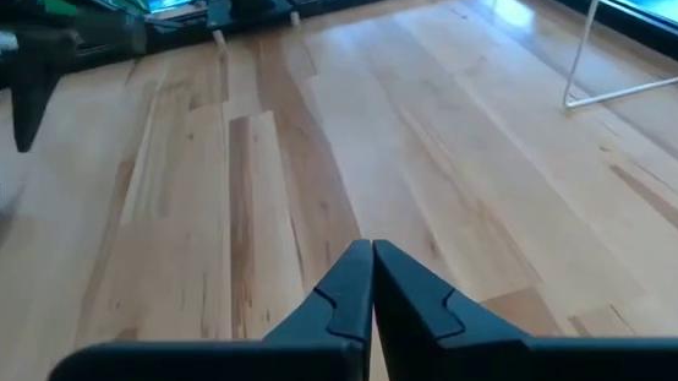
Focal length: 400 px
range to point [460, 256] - 24.1 cm.
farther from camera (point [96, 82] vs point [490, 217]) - Point [96, 82].
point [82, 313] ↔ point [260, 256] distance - 11.6 cm.
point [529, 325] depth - 20.4 cm.
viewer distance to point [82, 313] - 24.9 cm.
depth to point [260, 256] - 26.2 cm.
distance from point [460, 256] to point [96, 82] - 49.5 cm.
